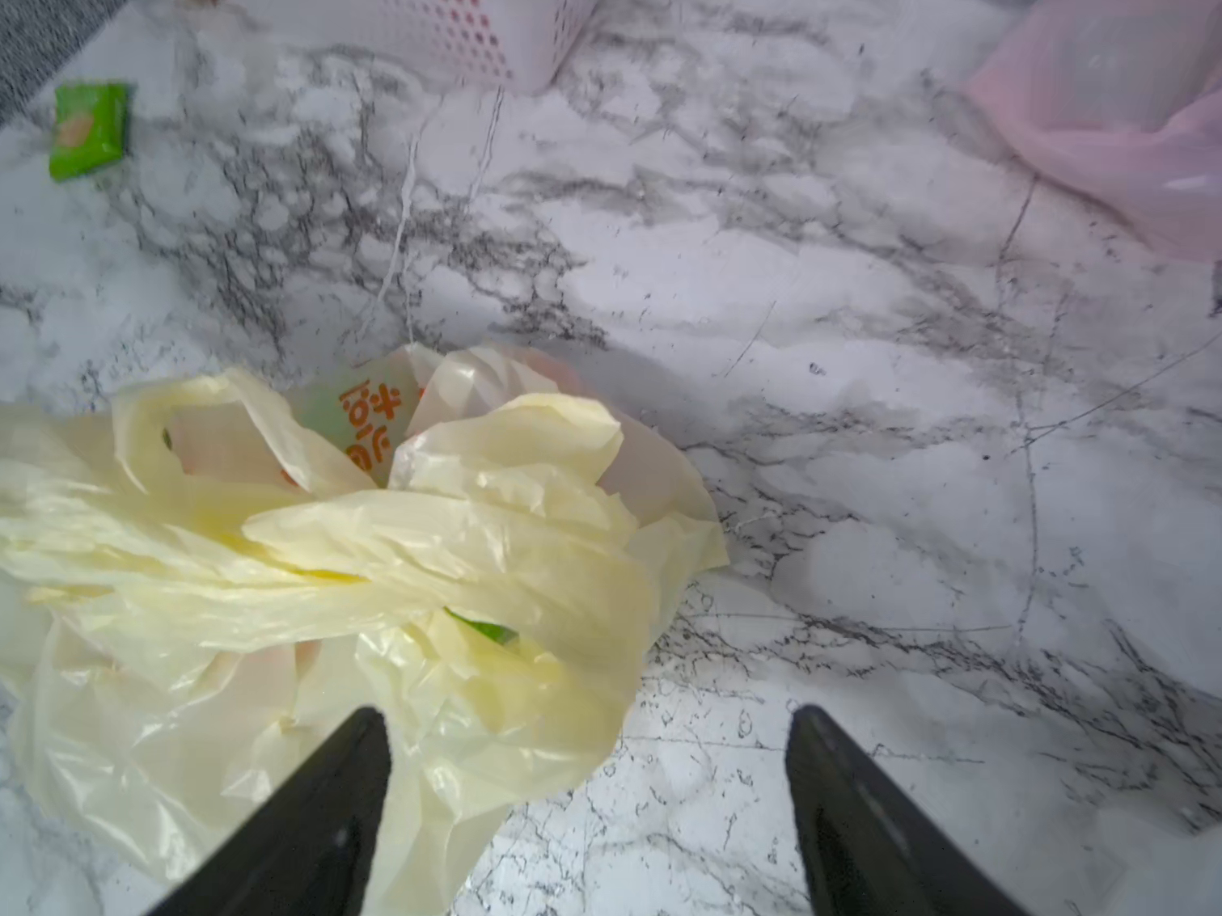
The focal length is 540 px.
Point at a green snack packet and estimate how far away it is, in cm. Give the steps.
Pixel: (89, 103)
Edge pixels: (55, 129), (125, 134)
Span in pixels = √((125 − 55)² + (134 − 129)²) = 70 px
Actual span ≈ 5.4 cm
Depth = focal length × actual span ÷ span in pixels = 540 × 5.4 ÷ 70 = 41.7 cm
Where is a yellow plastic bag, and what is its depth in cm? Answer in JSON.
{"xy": [192, 613], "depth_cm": 14.0}
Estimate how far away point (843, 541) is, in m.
0.262
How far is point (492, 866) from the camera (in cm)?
23.6
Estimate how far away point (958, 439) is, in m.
0.270
